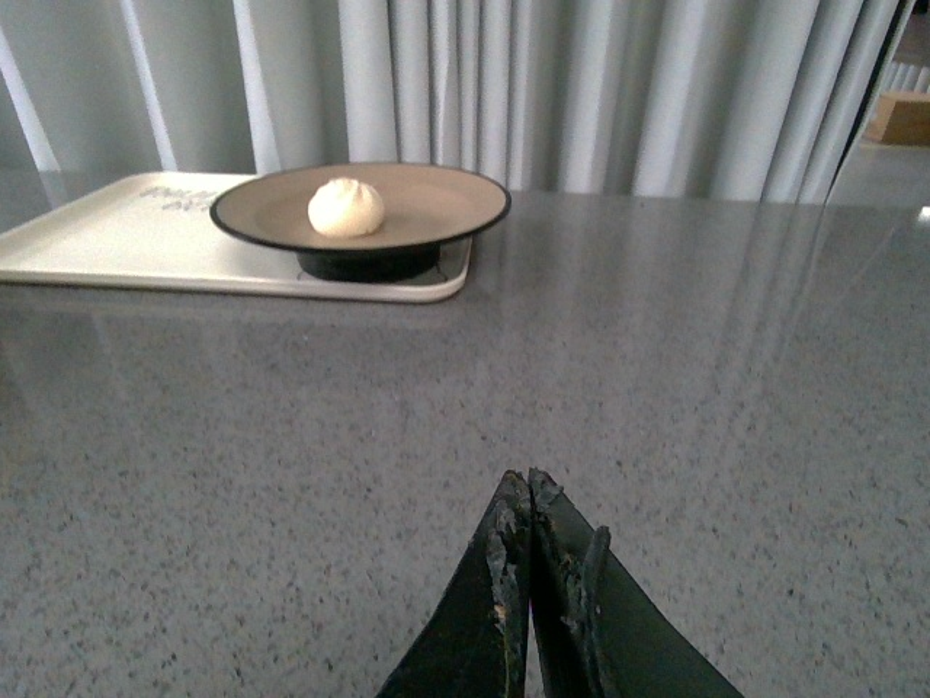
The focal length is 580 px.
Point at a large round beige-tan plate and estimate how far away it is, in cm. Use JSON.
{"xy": [433, 204], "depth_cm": 50.8}
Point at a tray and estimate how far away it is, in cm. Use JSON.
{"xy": [140, 233], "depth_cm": 52.8}
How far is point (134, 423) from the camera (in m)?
0.290
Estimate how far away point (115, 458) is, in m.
0.267
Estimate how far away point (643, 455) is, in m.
0.274
